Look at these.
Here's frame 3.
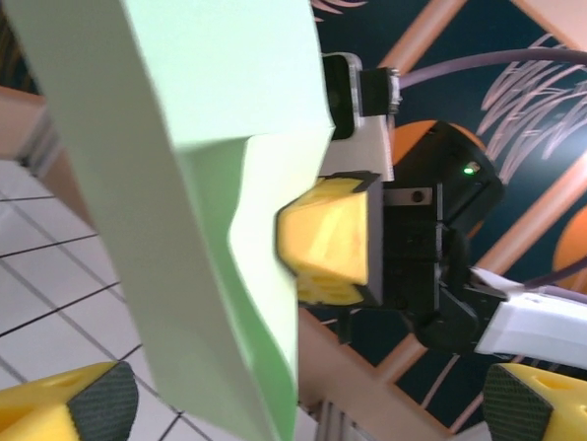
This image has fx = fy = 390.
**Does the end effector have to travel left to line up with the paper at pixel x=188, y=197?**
yes

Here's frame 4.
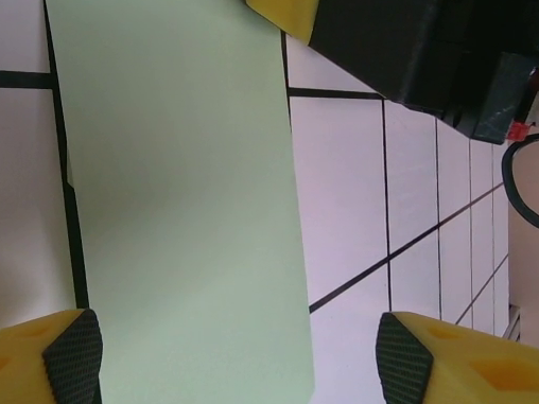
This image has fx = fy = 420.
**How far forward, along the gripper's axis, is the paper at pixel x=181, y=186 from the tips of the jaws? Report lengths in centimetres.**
5.3

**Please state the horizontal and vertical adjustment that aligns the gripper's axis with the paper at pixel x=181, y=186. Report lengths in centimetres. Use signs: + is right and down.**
[-1.8, -0.9]

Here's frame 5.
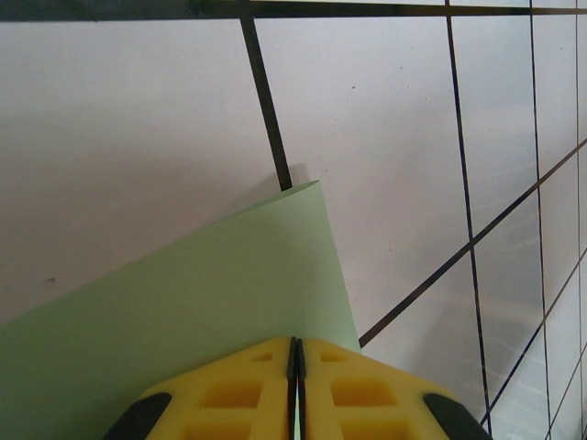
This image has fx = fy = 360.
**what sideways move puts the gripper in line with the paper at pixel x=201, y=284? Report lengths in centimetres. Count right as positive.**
-2.0

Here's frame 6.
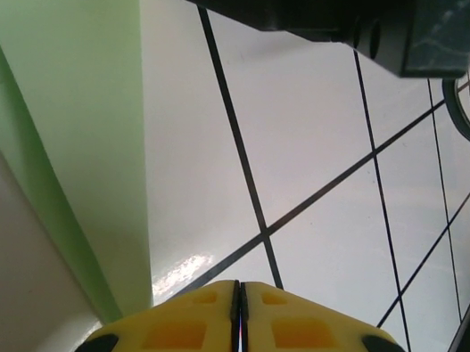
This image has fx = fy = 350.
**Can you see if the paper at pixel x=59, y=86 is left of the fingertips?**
yes

